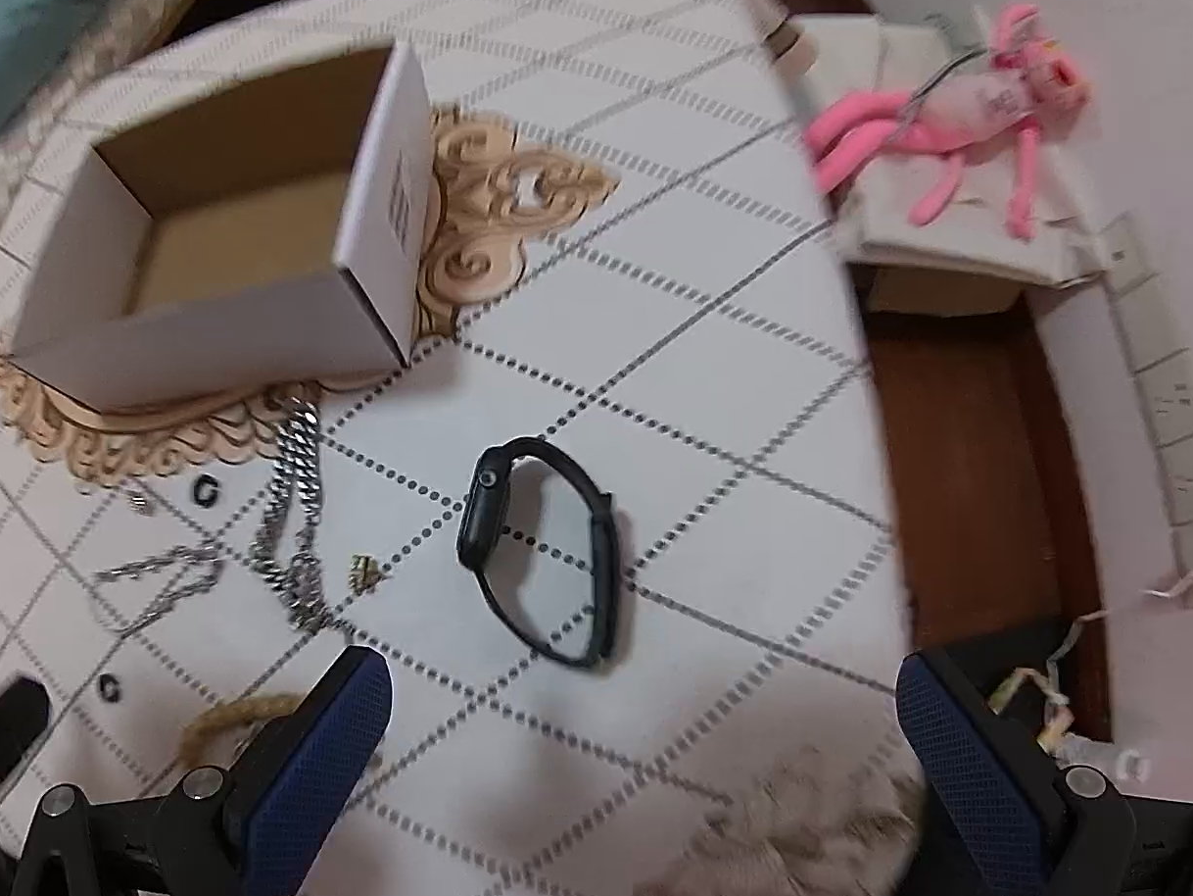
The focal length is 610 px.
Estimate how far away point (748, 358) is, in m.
0.23
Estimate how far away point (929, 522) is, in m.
0.68
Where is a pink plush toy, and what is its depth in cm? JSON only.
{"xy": [1031, 75], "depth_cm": 46.2}
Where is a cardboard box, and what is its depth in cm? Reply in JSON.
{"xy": [237, 239], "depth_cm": 22.4}
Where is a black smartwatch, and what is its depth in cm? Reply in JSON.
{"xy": [493, 473], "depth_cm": 18.4}
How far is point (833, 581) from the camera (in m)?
0.21
